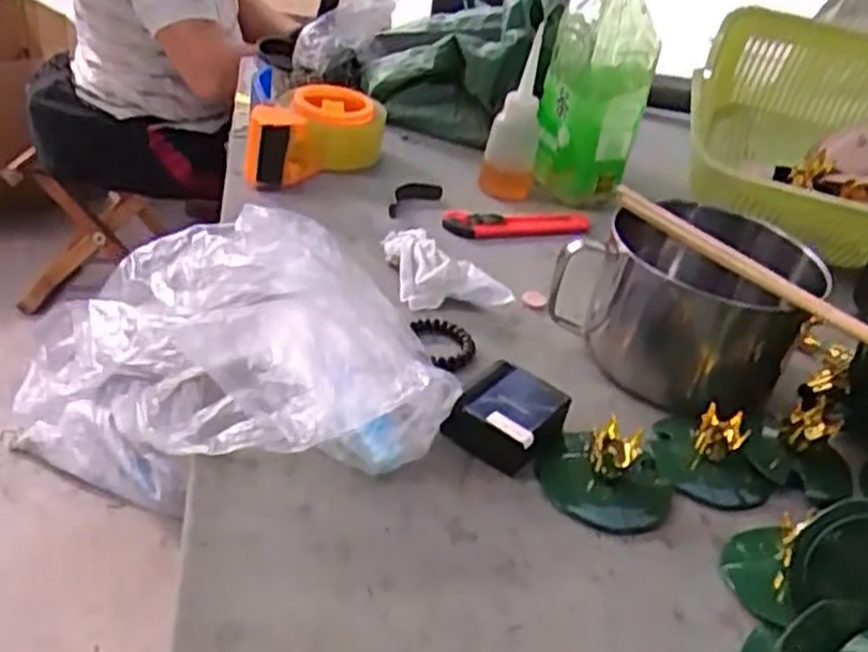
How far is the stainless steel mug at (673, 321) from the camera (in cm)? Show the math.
Opposite edges: (563, 247), (781, 375)
Physical size across the line of sight ≈ 17.0 cm
Size in the image = √((781 − 563)² + (375 − 247)²) = 253 px
Focal length ≈ 850 px
Depth = focal length × physical size / size in the image = 850 × 17.0 / 253 = 57.1 cm
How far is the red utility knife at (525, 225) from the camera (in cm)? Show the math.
Opposite edges: (442, 225), (590, 227)
Physical size across the line of sight ≈ 12.6 cm
Size in the image = √((590 − 442)² + (227 − 225)²) = 148 px
Depth = focal length × physical size / size in the image = 850 × 12.6 / 148 = 72.4 cm
